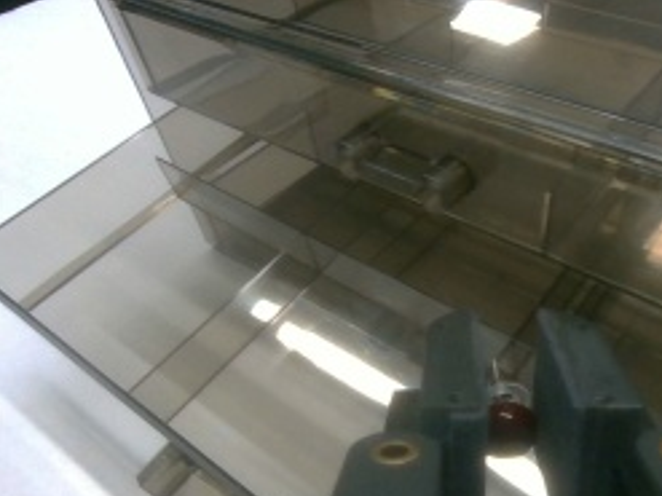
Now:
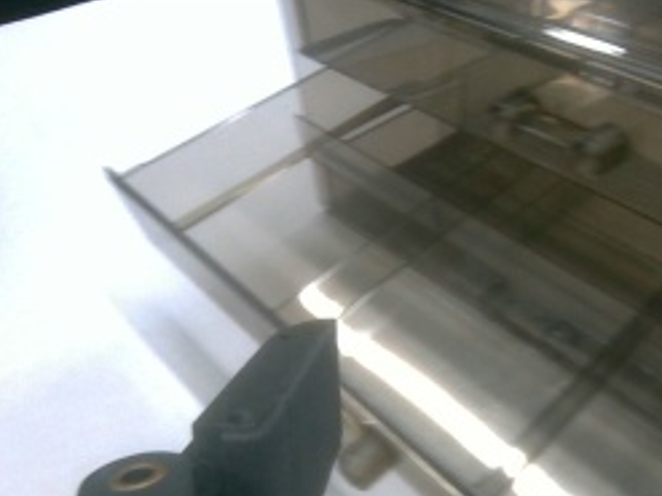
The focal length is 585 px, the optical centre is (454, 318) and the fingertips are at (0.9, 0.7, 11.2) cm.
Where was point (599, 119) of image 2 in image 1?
[441, 151]
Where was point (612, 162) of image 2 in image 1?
[462, 192]
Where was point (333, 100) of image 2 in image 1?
[193, 139]
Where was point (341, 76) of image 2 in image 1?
[194, 114]
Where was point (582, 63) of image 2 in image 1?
[415, 94]
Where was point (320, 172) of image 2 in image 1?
[196, 212]
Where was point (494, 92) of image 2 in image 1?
[341, 125]
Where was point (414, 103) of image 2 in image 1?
[269, 139]
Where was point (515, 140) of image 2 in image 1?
[365, 176]
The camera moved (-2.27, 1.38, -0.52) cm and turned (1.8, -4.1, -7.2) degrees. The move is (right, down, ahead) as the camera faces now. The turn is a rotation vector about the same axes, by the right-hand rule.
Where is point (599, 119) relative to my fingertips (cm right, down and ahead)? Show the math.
Match in image 1: (441, 151)
Lens distortion: small
Corrected for the turn = (441, 151) rotated by (-1.8, 4.1, 7.2) degrees = (502, 173)
Parallax in x = 502 − 599 = -97 px
Pixels from centre = 502 − 454 = 48 px
Depth = (focal length × move right − pixels from centre × move ahead) ÷ parallax = (585 × (-2.27) − 48 × (-0.52)) ÷ (-97) = (-1327.95 − (-24.96)) ÷ (-97) = -1302.99 ÷ (-97) = 13.4 cm
Right of the camera = (x − centre x) × depth ÷ focal length = (599 − 454) × 13.4 ÷ 585 = 3.3 cm
Down from the camera = (y − centre y) × depth ÷ focal length = (119 − 318) × 13.4 ÷ 585 = -4.6 cm
Offset = (right, down, depth) − fingertips = (3.3, -4.6, 13.4) − (0.9, 0.7, 11.2) = (2.4, -5.3, 2.2) cm
Between the fingers? no
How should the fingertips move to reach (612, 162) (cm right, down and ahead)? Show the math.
Match in image 1: (462, 192)
Lens distortion: small
Corrected for the turn = (462, 192) rotated by (-1.8, 4.1, 7.2) degrees = (518, 215)
Parallax in x = 518 − 612 = -94 px
Pixels from centre = 518 − 454 = 64 px
Depth = (focal length × move right − pixels from centre × move ahead) ÷ parallax = (585 × (-2.27) − 64 × (-0.52)) ÷ (-94) = (-1327.95 − (-33.28)) ÷ (-94) = -1294.67 ÷ (-94) = 13.8 cm
Right of the camera = (x − centre x) × depth ÷ focal length = (612 − 454) × 13.8 ÷ 585 = 3.7 cm
Down from the camera = (y − centre y) × depth ÷ focal length = (162 − 318) × 13.8 ÷ 585 = -3.7 cm
Offset = (right, down, depth) − fingertips = (3.7, -3.7, 13.8) − (0.9, 0.7, 11.2) = (2.8, -4.4, 2.6) cm
Between the fingers? no
